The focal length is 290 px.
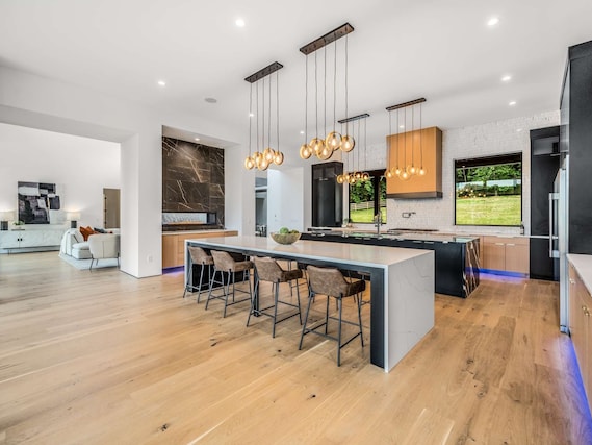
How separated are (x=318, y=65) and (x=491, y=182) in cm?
455

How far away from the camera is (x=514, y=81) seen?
397 cm

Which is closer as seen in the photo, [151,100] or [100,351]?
[100,351]

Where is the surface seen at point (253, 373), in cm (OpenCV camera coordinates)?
(-31, 111, 216)

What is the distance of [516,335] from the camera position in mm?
2706

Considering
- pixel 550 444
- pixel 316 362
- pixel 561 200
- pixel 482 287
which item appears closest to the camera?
pixel 550 444

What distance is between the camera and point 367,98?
474 cm

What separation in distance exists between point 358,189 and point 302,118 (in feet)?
9.78

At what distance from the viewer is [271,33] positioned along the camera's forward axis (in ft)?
10.1

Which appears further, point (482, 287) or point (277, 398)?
point (482, 287)

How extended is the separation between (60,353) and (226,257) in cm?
158

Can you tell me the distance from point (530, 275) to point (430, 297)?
3696mm

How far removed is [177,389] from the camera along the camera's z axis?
6.49ft

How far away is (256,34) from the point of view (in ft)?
10.2

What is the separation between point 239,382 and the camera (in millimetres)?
2036

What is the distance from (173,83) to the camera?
172 inches

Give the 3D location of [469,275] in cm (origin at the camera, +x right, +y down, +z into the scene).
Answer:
(248, 75, 404)

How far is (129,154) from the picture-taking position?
550 centimetres

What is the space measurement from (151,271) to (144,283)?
1.81 feet

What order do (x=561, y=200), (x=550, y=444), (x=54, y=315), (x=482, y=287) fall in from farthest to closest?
(x=482, y=287) → (x=54, y=315) → (x=561, y=200) → (x=550, y=444)

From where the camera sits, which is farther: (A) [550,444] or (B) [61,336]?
(B) [61,336]

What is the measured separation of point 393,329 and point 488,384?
69 centimetres

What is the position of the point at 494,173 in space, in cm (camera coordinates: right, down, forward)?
(413, -101, 587)
